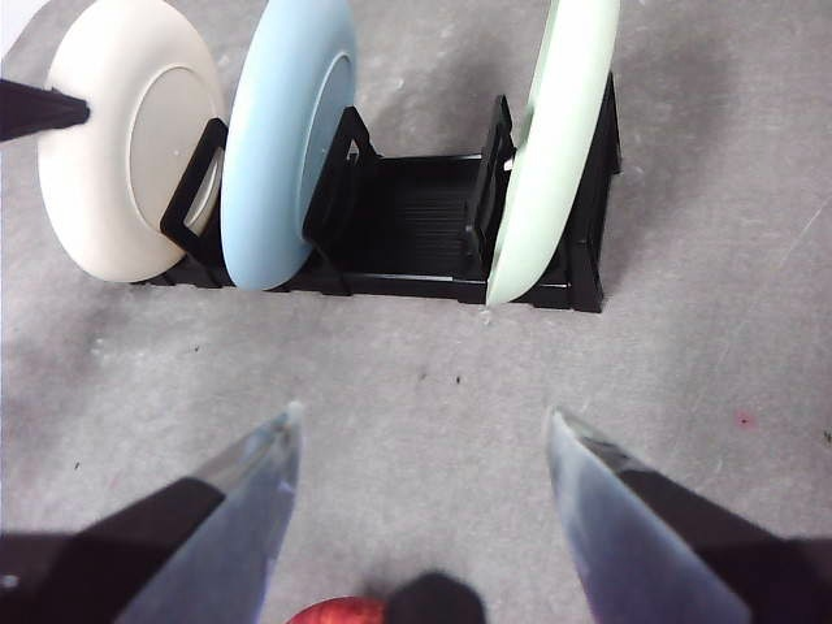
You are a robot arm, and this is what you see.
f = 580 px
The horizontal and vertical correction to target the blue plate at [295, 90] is 6.4cm left and 6.9cm up.
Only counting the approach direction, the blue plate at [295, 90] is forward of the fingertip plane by 19.7cm.
